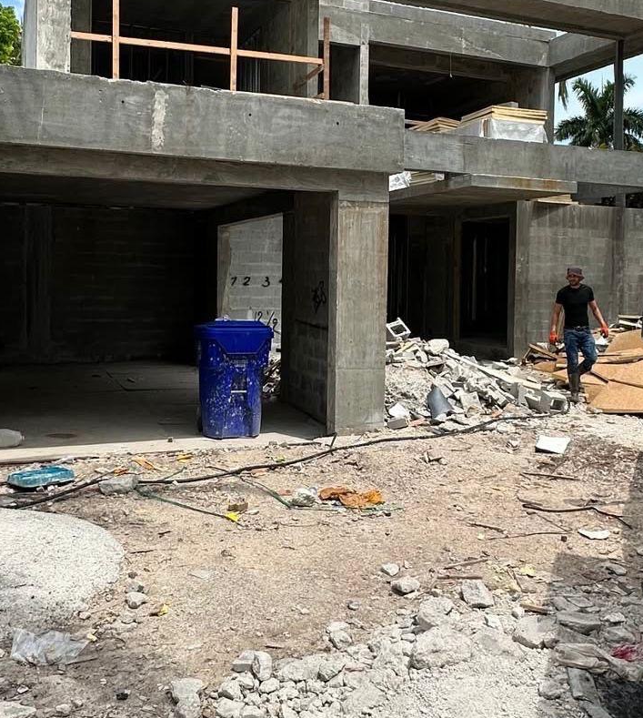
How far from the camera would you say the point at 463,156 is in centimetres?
1390

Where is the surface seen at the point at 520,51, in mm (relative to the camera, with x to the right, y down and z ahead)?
(4402, -6789, 17191)

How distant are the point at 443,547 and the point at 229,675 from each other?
7.75 ft

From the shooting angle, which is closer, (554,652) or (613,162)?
(554,652)

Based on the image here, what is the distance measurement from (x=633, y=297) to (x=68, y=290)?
11274 mm

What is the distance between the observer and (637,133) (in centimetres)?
3730

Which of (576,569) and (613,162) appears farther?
(613,162)

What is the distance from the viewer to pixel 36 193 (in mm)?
12129

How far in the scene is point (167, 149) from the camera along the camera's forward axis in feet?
26.2

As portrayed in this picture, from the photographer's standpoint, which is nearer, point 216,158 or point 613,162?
point 216,158

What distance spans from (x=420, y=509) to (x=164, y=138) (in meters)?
4.35

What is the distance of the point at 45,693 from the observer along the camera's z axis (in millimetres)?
3911

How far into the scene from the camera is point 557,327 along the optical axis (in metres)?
11.6

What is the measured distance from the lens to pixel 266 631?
4611mm

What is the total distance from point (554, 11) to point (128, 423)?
9.45 meters

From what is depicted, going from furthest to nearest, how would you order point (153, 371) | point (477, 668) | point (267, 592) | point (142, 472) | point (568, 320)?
point (153, 371), point (568, 320), point (142, 472), point (267, 592), point (477, 668)

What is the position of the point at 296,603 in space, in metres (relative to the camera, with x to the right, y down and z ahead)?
(-0.15, 1.45, 5.00)

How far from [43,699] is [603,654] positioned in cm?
273

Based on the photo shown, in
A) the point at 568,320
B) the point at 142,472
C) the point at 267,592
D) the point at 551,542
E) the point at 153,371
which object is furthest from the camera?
the point at 153,371

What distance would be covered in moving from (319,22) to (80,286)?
669cm

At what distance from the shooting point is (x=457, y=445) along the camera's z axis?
30.3 feet

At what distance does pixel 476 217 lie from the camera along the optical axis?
17.1 meters

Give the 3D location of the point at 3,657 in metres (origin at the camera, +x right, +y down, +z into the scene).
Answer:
(-1.59, 1.48, 4.21)
